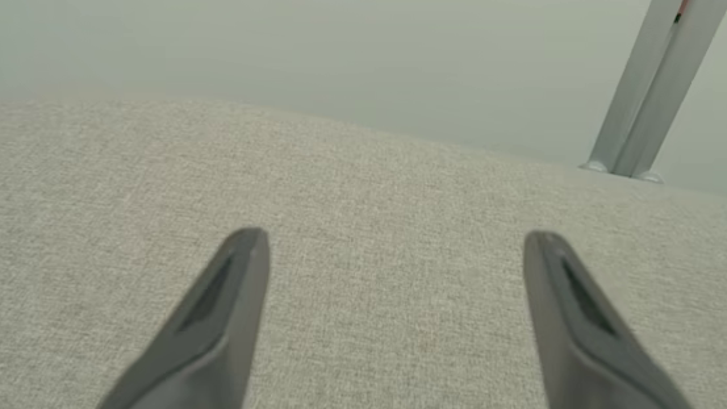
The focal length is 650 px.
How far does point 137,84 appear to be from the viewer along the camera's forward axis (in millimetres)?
756

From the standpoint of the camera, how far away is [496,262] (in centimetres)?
30.8

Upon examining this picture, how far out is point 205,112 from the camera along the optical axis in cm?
42.3

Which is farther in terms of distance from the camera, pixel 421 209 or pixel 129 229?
pixel 421 209

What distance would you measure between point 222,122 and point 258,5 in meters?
0.33

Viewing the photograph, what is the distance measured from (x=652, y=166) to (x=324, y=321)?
608mm

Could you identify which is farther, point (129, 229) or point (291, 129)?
point (291, 129)

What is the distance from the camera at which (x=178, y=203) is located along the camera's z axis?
1.035 feet

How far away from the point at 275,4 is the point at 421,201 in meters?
0.42

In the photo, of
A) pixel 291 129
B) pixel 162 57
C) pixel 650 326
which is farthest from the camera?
pixel 162 57

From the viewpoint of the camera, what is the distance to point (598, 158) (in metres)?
0.74

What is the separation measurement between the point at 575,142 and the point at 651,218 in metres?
0.37

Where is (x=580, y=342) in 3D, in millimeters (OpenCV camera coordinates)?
(27, 17, 79)

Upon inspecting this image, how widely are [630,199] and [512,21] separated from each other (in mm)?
331

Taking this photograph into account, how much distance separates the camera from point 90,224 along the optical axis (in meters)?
0.30

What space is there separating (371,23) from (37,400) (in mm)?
557

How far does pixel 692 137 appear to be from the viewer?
2.364ft

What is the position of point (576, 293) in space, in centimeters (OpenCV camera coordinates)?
(3.0, 1.2, 8.9)

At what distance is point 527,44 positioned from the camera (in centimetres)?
68.3

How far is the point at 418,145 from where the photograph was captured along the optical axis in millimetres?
424

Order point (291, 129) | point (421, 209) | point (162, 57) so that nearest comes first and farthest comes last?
point (421, 209) < point (291, 129) < point (162, 57)

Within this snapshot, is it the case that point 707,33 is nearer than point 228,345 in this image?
No

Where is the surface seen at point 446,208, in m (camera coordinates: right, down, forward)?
(0.045, 0.002, 0.344)
